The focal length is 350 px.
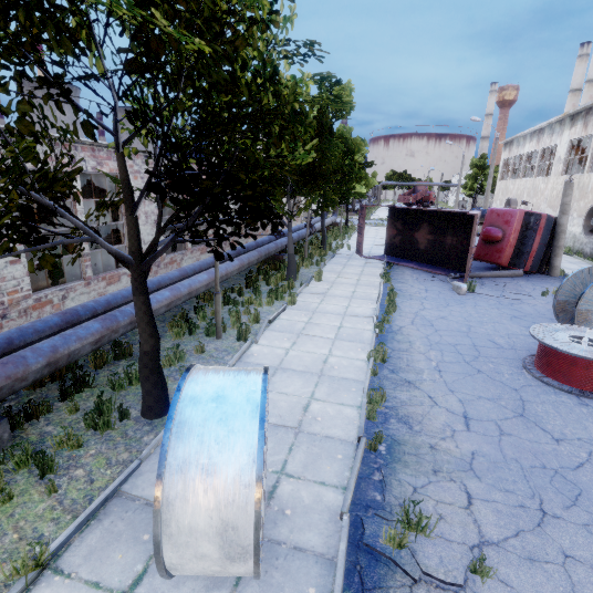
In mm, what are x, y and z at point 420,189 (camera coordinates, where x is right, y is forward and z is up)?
(26968, 77118, 23251)

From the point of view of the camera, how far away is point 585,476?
5.39m

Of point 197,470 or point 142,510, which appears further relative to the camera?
point 142,510

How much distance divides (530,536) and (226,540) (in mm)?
3818

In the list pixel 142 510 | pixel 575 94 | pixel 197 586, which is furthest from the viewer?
pixel 575 94

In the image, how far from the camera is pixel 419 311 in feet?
40.4

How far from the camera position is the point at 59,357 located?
20.0ft

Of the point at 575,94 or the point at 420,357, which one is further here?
the point at 575,94

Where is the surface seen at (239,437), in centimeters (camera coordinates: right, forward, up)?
(-51, 319, -126)

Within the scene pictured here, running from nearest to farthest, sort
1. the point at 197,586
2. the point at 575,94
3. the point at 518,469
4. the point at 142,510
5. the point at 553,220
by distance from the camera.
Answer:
the point at 197,586 → the point at 142,510 → the point at 518,469 → the point at 553,220 → the point at 575,94

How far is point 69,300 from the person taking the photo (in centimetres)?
1006

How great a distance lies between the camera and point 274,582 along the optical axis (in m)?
3.78

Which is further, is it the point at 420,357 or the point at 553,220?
the point at 553,220

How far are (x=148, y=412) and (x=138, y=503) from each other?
181 cm

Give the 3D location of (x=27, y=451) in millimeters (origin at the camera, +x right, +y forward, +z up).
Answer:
(-3923, 5109, -2258)

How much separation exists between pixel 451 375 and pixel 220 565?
653 cm

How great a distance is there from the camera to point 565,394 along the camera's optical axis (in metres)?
7.55

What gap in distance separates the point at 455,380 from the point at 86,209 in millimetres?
26915

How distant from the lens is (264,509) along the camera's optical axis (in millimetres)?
4616

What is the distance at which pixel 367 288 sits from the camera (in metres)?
15.0

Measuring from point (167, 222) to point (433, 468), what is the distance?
5783mm

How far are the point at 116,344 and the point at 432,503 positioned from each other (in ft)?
23.1

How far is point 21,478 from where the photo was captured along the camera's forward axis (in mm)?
4916
